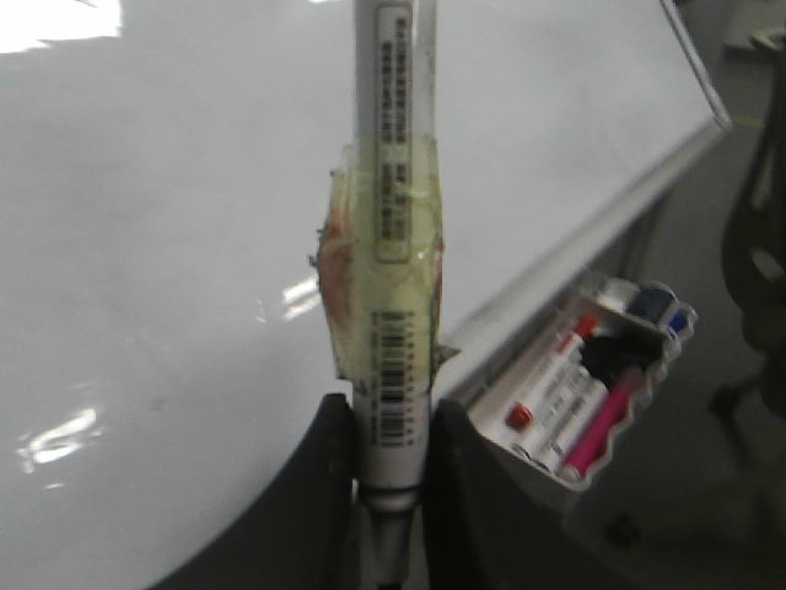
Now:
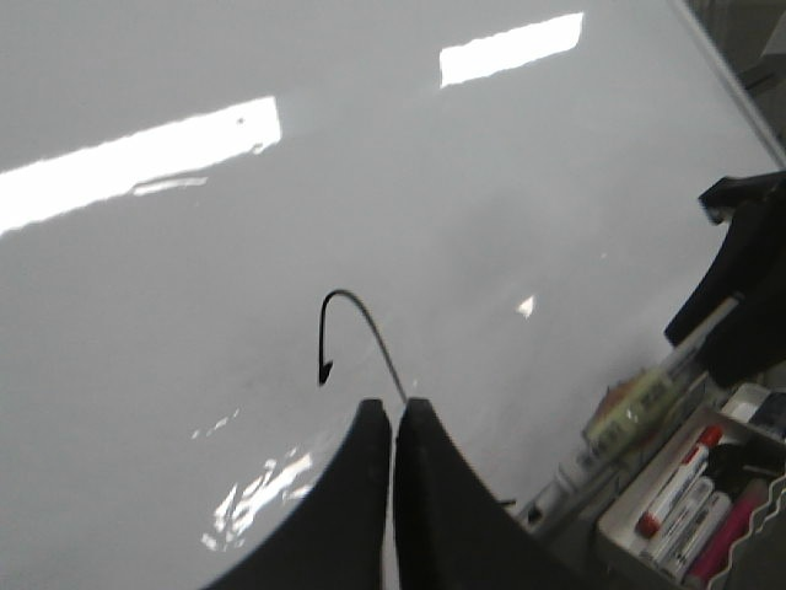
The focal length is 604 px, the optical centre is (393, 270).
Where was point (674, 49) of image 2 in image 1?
out of view
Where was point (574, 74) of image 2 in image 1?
out of view
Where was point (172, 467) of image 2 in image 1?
out of view
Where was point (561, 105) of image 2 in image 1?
out of view
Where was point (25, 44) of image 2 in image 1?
out of view
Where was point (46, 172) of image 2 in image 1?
out of view
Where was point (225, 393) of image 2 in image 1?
out of view
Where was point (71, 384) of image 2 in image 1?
out of view
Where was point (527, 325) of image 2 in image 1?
hidden
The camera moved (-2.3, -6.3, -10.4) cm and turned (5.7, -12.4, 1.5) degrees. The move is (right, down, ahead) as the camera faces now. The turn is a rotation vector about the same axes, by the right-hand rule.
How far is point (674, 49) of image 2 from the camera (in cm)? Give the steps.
In image 1: out of view, so can't triangulate
Depth ≈ 57.9 cm
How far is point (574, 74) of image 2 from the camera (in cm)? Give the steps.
In image 1: out of view, so can't triangulate
Depth ≈ 48.5 cm
